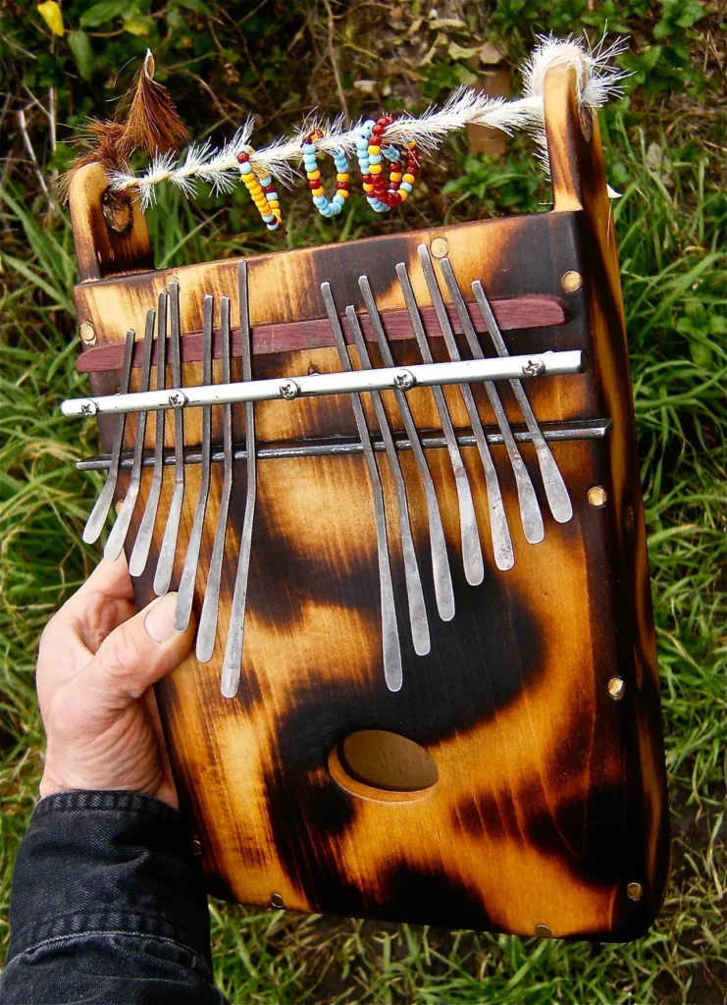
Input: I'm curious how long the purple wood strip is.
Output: 0.178 m
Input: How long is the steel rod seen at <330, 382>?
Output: 0.187 m
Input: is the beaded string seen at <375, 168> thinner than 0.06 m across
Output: Yep
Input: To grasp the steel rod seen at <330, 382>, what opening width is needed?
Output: 0.006 m
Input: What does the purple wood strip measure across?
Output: 0.010 m
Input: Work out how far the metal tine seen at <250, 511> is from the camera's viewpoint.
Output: 0.487 m
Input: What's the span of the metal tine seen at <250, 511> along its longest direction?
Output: 0.161 m
